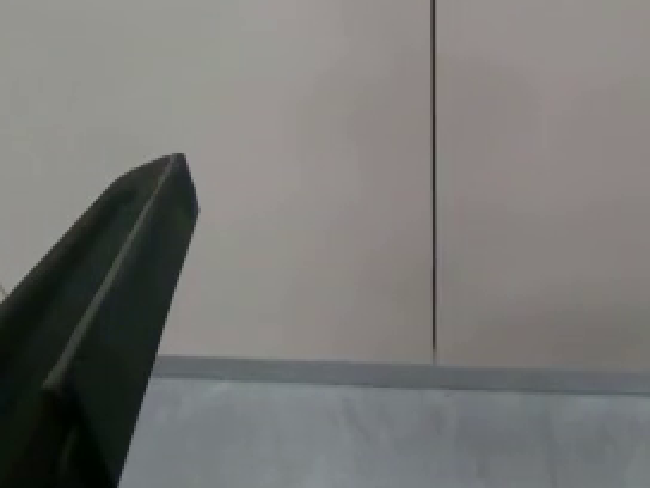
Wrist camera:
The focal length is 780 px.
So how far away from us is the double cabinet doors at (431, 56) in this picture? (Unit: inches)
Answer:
19
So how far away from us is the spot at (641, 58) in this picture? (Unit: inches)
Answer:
18
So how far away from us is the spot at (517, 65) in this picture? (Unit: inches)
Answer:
19
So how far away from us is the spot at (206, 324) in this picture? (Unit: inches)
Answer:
28
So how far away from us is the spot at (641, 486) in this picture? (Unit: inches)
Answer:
28
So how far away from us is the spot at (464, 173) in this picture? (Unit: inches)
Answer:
22
